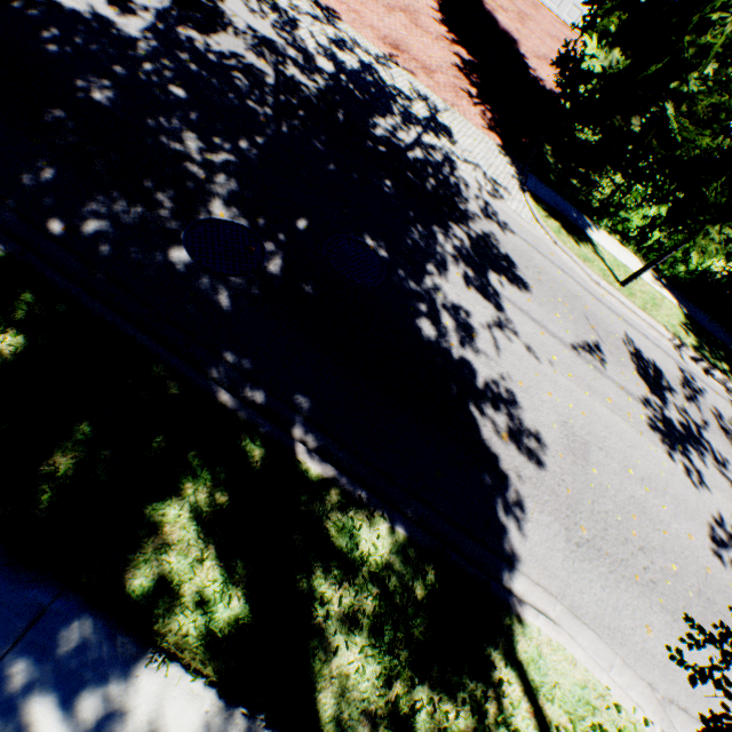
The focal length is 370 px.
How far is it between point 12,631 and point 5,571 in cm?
44

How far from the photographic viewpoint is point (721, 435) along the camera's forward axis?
29.0ft

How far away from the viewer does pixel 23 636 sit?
2.71 m

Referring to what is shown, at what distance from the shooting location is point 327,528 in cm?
392

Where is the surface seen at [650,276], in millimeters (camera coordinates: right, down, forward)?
(9167, -2896, 11805)

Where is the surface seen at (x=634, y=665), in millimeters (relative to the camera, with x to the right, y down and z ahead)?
(3518, 3923, 4801)

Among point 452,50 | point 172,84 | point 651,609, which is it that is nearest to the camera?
point 651,609

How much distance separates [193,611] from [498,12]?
25.3 metres

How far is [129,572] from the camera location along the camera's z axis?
3.12 m

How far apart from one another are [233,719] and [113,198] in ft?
19.7

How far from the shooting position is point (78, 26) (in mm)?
6348

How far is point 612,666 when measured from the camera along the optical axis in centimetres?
466

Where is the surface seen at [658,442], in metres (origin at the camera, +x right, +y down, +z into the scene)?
(6.04, 1.57, 7.56)

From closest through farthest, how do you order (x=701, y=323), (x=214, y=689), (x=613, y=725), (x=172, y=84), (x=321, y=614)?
(x=214, y=689)
(x=321, y=614)
(x=613, y=725)
(x=172, y=84)
(x=701, y=323)

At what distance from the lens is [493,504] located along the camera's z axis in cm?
514

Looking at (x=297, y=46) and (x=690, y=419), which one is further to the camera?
(x=297, y=46)

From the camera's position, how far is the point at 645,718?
173 inches

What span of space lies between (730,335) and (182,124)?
1672cm

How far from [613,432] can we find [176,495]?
7514mm

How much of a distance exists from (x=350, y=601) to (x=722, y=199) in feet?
33.4

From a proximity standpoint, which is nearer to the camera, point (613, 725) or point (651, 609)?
point (613, 725)

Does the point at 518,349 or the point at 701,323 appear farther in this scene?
the point at 701,323

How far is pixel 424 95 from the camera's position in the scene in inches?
452
